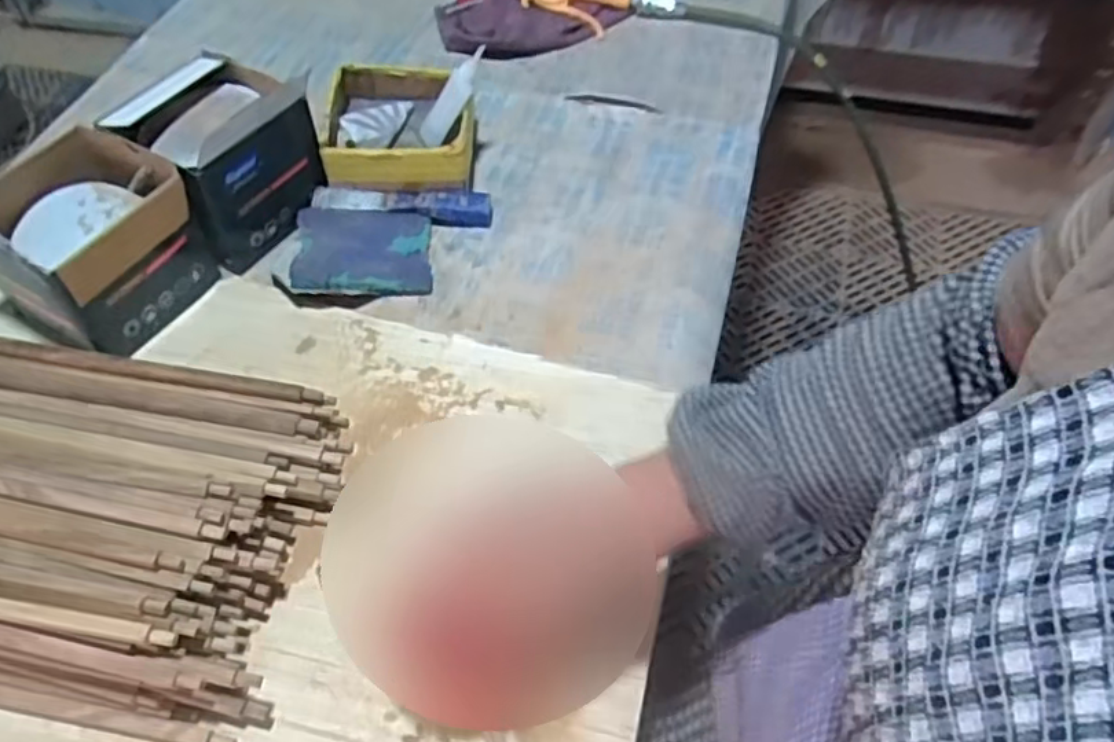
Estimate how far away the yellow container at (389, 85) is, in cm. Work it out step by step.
Opposite edges: (322, 138), (476, 137)
Physical size ≈ 15.4 cm
Size in pixels = √((476 - 322)² + (138 - 137)²) = 154 px
Focal length ≈ 800 px
Depth = focal length × physical size / size in pixels = 800 × 15.4 / 154 = 80.0 cm
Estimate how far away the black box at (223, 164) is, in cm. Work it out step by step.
Opposite edges: (155, 82), (291, 233)
Physical size ≈ 18.6 cm
Size in pixels = √((291 - 155)² + (233 - 82)²) = 203 px
Depth = focal length × physical size / size in pixels = 800 × 18.6 / 203 = 73.3 cm
